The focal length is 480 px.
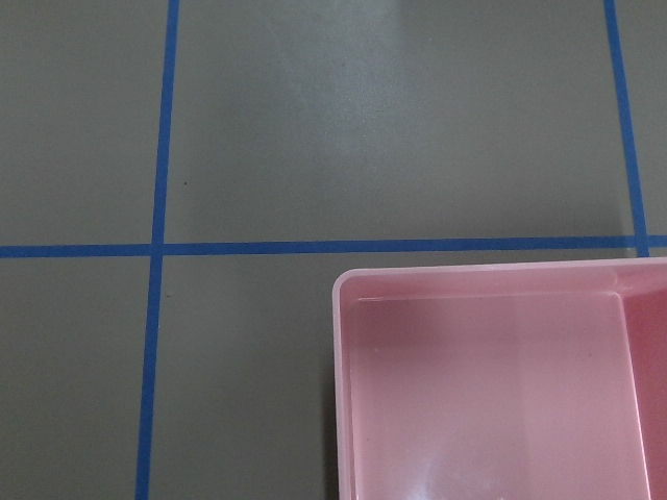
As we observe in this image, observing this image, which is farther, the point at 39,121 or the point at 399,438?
the point at 39,121

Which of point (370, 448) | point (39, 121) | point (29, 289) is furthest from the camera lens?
point (39, 121)

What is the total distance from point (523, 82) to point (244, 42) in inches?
9.96

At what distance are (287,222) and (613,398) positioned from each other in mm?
295

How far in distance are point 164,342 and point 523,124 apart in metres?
0.355

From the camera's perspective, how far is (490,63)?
43.2cm

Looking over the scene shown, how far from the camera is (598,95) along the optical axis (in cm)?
42.5

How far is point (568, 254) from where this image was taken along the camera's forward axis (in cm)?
40.0

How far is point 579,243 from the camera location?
40.1cm

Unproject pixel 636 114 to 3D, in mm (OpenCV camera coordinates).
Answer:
(265, -118, 422)

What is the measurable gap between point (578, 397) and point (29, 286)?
0.451 meters

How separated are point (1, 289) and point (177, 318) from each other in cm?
14.9

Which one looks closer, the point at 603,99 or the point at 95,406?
the point at 95,406

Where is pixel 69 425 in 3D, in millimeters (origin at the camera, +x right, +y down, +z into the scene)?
(-208, 139, 376)

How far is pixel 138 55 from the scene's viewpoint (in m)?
0.435

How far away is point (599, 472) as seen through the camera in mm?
366

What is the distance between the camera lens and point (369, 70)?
0.431 m

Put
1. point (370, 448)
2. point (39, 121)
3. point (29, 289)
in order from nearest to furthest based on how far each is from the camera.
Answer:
point (370, 448)
point (29, 289)
point (39, 121)

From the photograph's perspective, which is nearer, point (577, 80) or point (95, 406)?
point (95, 406)

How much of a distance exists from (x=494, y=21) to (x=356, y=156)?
0.182m

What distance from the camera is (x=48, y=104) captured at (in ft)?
1.400

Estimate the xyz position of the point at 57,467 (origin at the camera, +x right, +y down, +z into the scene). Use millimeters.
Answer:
(-214, 169, 371)

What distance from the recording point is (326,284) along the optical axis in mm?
395
